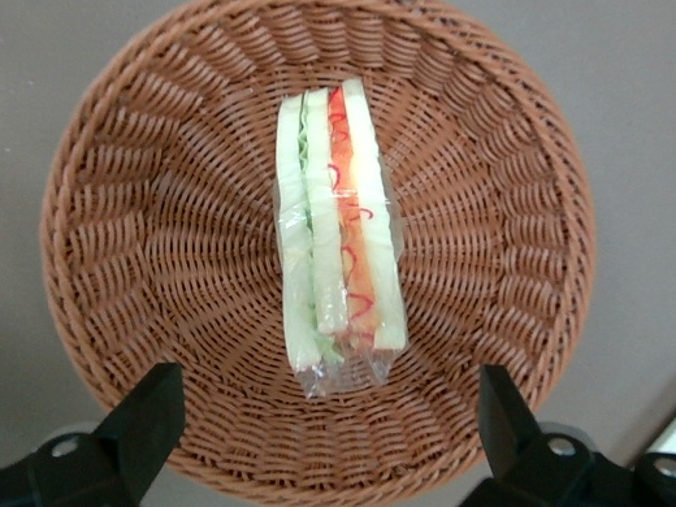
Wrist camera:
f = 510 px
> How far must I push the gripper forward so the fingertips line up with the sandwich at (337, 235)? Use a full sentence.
The fingertips would draw even with the sandwich at (337, 235) after a forward move of 5.5 cm.
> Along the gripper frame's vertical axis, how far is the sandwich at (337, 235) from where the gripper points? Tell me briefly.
The gripper should go 3.3 cm up.
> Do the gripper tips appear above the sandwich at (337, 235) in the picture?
No.
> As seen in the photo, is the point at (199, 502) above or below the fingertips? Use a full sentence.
In the photo, the point at (199, 502) is below the fingertips.
